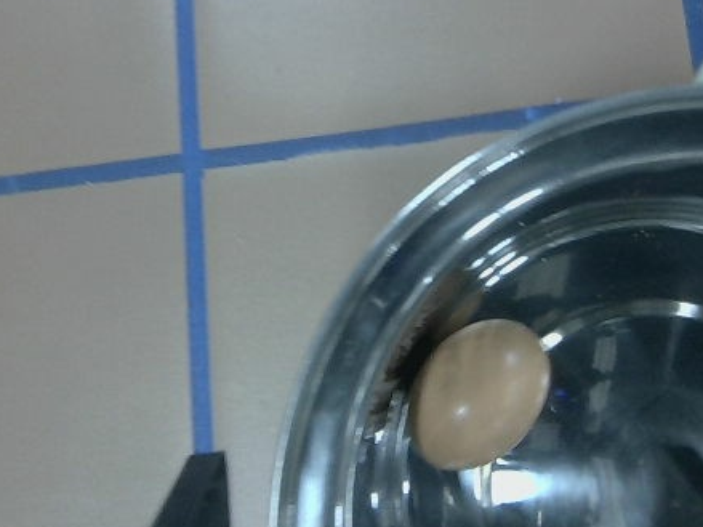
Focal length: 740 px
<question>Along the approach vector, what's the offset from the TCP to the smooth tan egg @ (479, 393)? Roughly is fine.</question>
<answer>About 11 centimetres, forward only.</answer>
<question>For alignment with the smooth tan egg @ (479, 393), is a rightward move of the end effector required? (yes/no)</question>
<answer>yes</answer>
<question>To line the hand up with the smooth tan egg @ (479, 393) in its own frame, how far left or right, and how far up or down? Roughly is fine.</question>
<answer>Move the gripper 2 centimetres to the right and 2 centimetres down.</answer>
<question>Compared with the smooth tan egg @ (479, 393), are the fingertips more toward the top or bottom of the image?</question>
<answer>The fingertips are closer to the bottom edge than the smooth tan egg @ (479, 393).</answer>
